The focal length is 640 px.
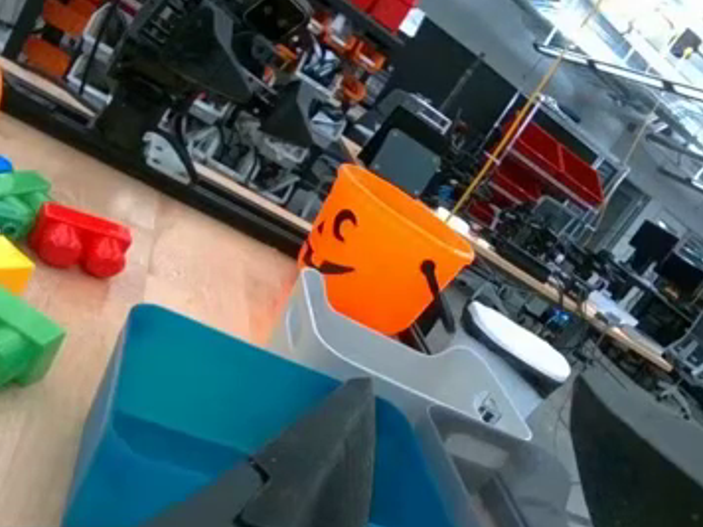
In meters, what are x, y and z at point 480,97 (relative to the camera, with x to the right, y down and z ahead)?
(0.812, -1.034, 3.984)

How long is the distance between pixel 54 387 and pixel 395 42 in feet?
6.349

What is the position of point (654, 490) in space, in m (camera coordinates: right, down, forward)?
(0.036, 0.027, 0.071)

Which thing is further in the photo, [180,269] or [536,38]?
[536,38]

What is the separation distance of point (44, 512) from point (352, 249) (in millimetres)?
395

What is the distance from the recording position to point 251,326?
21.49 inches

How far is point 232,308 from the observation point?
556 mm

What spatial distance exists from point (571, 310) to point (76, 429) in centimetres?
233.3

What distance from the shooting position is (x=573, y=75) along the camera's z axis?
4411mm

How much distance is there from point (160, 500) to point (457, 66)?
395.5 cm

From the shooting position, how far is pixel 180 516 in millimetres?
62

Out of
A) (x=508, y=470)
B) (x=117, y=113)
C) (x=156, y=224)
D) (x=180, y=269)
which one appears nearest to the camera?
(x=508, y=470)

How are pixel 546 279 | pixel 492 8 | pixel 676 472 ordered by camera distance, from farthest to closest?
pixel 492 8 → pixel 546 279 → pixel 676 472

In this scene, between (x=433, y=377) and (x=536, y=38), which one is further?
(x=536, y=38)

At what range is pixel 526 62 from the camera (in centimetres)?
440.0

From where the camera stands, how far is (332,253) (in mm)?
645

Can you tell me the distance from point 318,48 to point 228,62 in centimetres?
169.3

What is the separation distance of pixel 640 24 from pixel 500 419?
450.5cm

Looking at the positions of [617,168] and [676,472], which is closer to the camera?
[676,472]

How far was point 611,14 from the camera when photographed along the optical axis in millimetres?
4234

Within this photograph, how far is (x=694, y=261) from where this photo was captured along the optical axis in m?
4.506

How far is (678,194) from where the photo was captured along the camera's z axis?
176.61 inches

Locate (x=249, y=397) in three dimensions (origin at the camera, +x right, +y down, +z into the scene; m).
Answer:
(-0.059, 0.079, 0.379)
